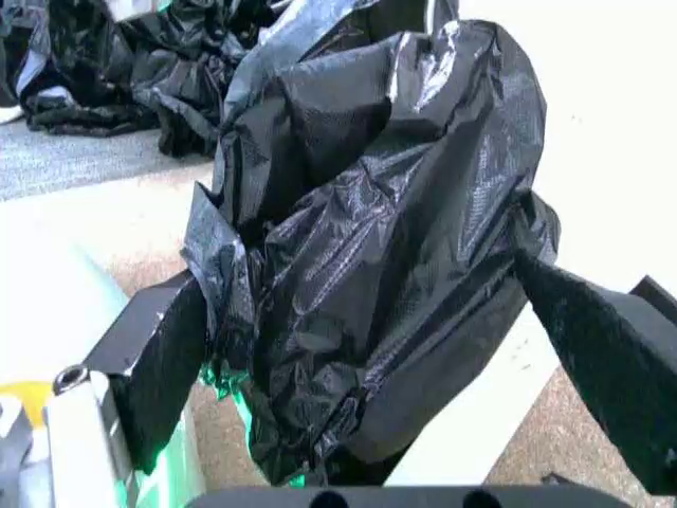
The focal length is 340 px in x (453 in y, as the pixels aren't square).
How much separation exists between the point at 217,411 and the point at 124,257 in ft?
1.05

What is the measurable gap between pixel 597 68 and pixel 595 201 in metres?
0.15

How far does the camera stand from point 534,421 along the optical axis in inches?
16.44

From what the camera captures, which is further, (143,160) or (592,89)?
(143,160)

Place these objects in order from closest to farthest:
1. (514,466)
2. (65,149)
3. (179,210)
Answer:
(514,466)
(179,210)
(65,149)

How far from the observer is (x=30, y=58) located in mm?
862

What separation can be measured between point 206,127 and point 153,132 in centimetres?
25.2

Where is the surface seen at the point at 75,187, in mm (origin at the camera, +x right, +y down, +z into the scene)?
(-564, -112, 746)

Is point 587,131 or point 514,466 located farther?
point 587,131

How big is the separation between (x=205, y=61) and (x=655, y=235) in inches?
32.68

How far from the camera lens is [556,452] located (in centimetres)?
39.4

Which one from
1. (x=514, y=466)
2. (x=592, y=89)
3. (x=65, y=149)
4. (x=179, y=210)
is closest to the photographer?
(x=514, y=466)

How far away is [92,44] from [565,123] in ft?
3.48

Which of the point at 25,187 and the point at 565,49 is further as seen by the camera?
the point at 25,187

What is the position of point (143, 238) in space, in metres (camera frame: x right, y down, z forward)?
(-0.348, -0.024, 0.627)

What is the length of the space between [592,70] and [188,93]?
0.74 m

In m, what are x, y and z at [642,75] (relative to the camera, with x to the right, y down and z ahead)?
(0.419, -0.184, 0.461)

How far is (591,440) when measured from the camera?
0.40 m

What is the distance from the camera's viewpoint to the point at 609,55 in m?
0.50

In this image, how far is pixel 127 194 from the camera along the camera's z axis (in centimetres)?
72.8

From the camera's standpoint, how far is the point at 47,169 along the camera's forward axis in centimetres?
78.9

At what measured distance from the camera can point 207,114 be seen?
2.444 ft

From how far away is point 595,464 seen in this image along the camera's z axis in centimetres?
38.6
